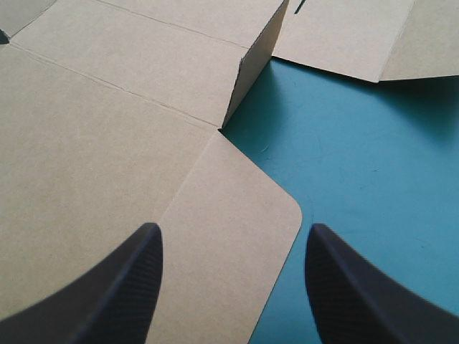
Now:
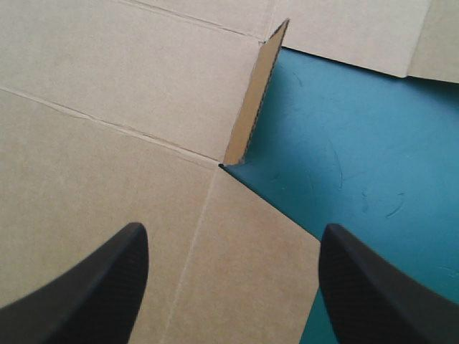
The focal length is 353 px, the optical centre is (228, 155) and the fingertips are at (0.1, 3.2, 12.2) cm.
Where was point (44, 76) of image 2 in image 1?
[95, 61]
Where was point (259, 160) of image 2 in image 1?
[253, 135]
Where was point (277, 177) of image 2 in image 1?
[265, 149]
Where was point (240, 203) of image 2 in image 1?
[230, 161]
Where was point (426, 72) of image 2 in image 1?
[393, 74]
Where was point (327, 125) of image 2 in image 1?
[313, 114]
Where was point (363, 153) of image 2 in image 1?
[343, 137]
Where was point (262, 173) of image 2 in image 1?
[254, 145]
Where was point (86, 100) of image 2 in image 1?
[122, 78]
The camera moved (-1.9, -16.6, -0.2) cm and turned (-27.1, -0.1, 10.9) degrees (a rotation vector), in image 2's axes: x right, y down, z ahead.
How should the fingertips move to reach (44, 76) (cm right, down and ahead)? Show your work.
Same point in image 1: (95, 61)
Lens distortion: small
Corrected for the turn = (95, 61) rotated by (27.1, 0.1, -10.9) degrees = (21, -122)
Shift in y = -122 - 76 = -198 px
Pixels from centre = -122 - 155 = -277 px
Depth = (focal length * move down - pixels from centre * move ahead) / shift = (353 * (-16.6) - (-277) * (-0.2)) / (-198) = (-5859.8 - 55.4) / (-198) = -5915.2 / (-198) = 29.9 cm
Right of the camera ~ -15.4 cm
Down from the camera ~ -6.6 cm
From the fingertips = (right, down, depth) - fingertips = (-15.4, -6.6, 29.9) - (0.1, 3.2, 12.2) = (-15.5, -9.8, 17.7) cm
Is that point where the fingertips would close? no
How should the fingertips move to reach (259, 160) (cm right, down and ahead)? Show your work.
Same point in image 1: (253, 135)
Lens distortion: small
Corrected for the turn = (253, 135) rotated by (27.1, 0.1, -10.9) degrees = (235, -56)
Shift in y = -56 - 160 = -216 px
Pixels from centre = -56 - 155 = -211 px
Depth = (focal length * move down - pixels from centre * move ahead) / shift = (353 * (-16.6) - (-211) * (-0.2)) / (-216) = (-5859.8 - 42.2) / (-216) = -5902 / (-216) = 27.3 cm
Right of the camera = (x - centre x) * depth / focal length = (259 - 228) * 27.3 / 353 = 2.4 cm
Down from the camera = (y - centre y) * depth / focal length = (160 - 155) * 27.3 / 353 = 0.4 cm
From the fingertips = (right, down, depth) - fingertips = (2.4, 0.4, 27.3) - (0.1, 3.2, 12.2) = (2.3, -2.8, 15.1) cm
Is that point where the fingertips would close? no
